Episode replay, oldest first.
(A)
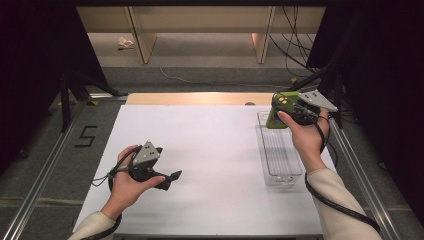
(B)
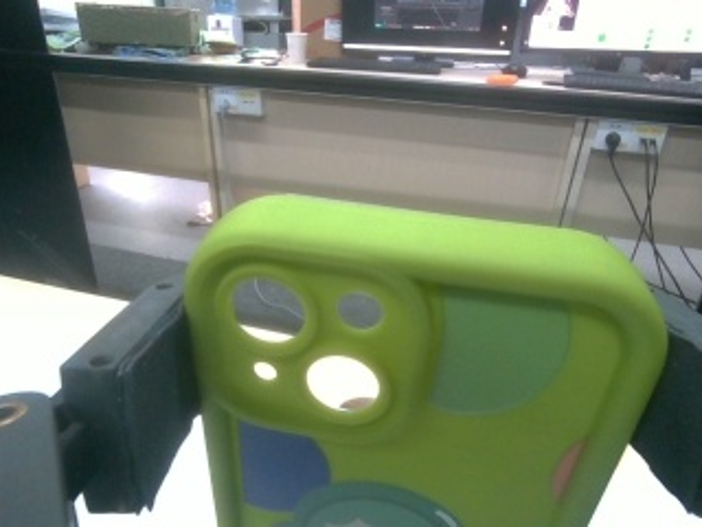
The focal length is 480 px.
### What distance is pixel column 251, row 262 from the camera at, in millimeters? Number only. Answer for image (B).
75

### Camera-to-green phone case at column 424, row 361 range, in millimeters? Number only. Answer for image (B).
76

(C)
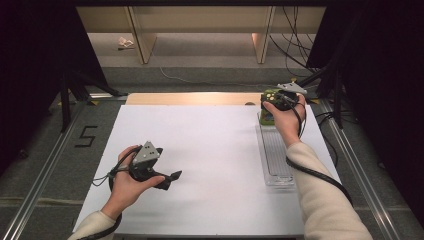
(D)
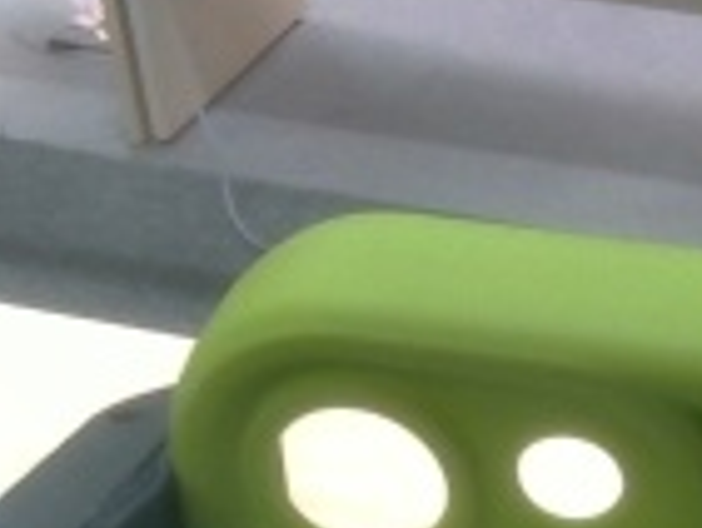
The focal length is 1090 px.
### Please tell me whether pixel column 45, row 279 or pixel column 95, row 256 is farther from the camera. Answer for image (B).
pixel column 95, row 256

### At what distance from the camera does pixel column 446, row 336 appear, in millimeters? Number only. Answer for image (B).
76

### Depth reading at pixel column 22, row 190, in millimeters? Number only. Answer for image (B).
1337

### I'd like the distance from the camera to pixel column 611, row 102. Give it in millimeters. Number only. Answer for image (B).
978

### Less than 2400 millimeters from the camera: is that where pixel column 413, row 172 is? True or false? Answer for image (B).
true

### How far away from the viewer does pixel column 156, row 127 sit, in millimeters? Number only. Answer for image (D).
1823

